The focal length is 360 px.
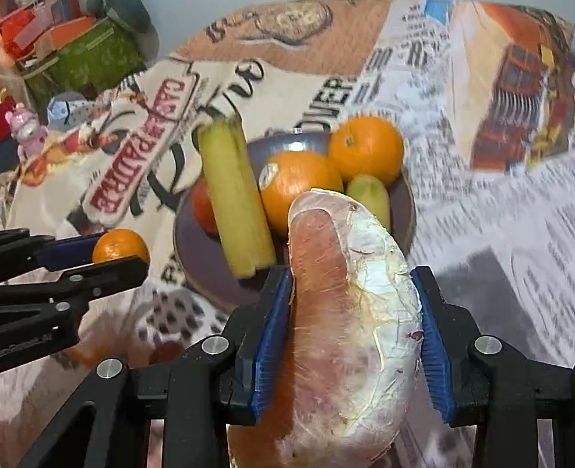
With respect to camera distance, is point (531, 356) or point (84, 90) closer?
point (531, 356)

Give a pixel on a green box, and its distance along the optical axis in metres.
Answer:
(84, 60), 1.217 metres

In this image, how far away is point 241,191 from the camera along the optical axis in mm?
236

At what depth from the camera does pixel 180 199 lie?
0.34 m

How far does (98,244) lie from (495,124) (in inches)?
14.24

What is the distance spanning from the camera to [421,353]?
92 millimetres

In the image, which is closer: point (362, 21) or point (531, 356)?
point (531, 356)

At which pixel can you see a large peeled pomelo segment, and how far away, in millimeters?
(351, 328), 95 millimeters

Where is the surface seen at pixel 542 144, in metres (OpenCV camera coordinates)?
(0.245, -0.082, 0.278)

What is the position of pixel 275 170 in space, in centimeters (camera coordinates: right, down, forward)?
(-0.9, -4.5, 25.3)

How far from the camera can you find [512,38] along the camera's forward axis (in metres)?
0.36

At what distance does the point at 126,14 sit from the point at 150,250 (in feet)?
4.82

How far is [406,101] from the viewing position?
14.39 inches

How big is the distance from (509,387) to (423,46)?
0.46m

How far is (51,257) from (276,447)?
0.593 ft

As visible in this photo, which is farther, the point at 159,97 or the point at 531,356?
the point at 159,97

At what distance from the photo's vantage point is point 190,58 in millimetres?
521

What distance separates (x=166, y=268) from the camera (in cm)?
29.3

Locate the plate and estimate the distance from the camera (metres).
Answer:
(195,252), 0.278 metres

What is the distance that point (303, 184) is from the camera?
0.24 meters
